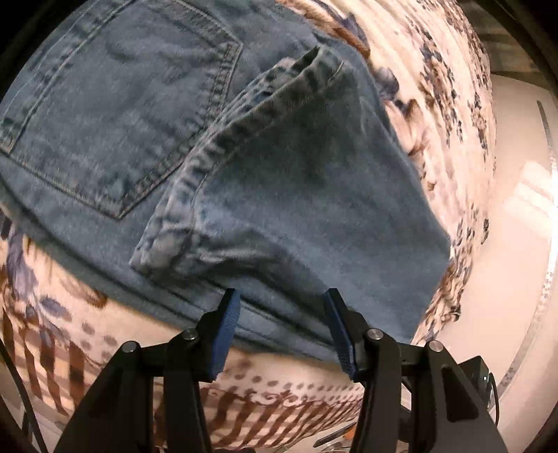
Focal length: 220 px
the surface at (x=183, y=81) z distance from camera: 8.9 cm.
front-most of the floral blanket at (x=436, y=105), the leg hems at (x=223, y=153): The leg hems.
point-to-point distance the surface at (x=366, y=169)–the leg hems at (x=223, y=153): 10.4 cm.
